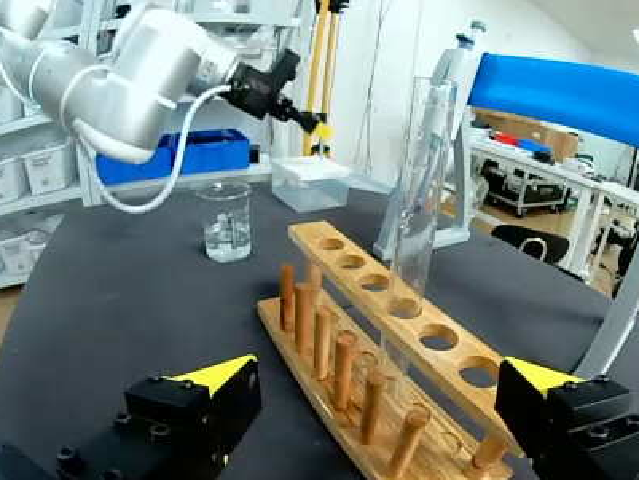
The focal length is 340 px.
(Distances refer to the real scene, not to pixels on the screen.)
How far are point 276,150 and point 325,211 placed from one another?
1.725 metres

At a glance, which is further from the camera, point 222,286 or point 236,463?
point 222,286

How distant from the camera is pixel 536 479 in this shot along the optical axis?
0.139 metres

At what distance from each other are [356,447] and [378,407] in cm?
4.0

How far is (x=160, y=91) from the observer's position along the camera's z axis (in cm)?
32.7

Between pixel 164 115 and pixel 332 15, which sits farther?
pixel 332 15

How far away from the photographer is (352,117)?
254.1 cm

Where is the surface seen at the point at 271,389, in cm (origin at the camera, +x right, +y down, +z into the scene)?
(-3.9, 10.9, 23.0)

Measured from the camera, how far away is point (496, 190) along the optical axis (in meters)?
3.011

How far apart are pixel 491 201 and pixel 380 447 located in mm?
3502

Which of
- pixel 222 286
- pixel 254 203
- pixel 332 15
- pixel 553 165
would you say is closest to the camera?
pixel 222 286

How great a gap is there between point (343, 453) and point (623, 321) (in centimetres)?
22.5

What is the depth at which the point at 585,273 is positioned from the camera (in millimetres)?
1803

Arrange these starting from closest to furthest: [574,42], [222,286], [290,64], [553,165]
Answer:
1. [222,286]
2. [290,64]
3. [553,165]
4. [574,42]

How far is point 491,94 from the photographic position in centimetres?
29.1

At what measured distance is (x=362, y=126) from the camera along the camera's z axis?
2612mm

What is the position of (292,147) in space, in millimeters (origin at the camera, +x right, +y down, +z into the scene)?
(-165, -525, 1875)

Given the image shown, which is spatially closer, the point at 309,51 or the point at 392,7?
the point at 309,51

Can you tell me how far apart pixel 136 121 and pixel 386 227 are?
0.331m

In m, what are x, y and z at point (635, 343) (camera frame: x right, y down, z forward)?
(0.338, 0.117, 0.232)

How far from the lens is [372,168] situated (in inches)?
111.79

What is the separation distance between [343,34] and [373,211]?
7.270ft

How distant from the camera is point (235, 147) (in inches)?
65.57
